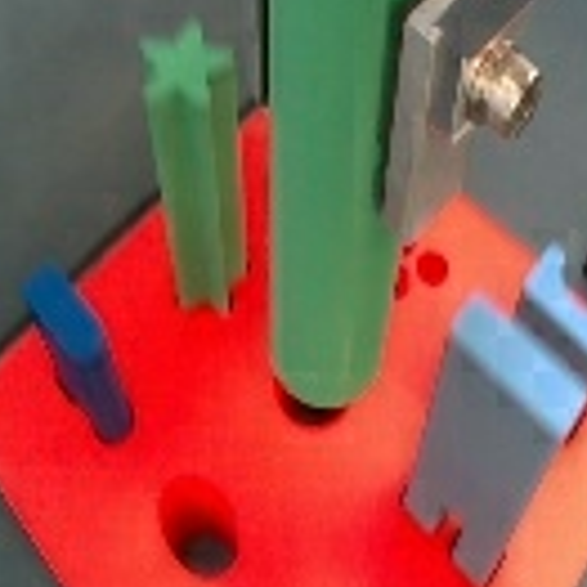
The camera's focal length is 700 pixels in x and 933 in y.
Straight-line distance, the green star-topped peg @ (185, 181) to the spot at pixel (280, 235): 4.7 in.
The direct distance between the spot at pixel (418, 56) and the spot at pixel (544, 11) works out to 17.3 in.
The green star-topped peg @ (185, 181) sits 11.1 in from the camera.
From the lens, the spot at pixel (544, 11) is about 19.9 in away.
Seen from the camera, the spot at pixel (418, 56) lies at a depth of 4.6 in.
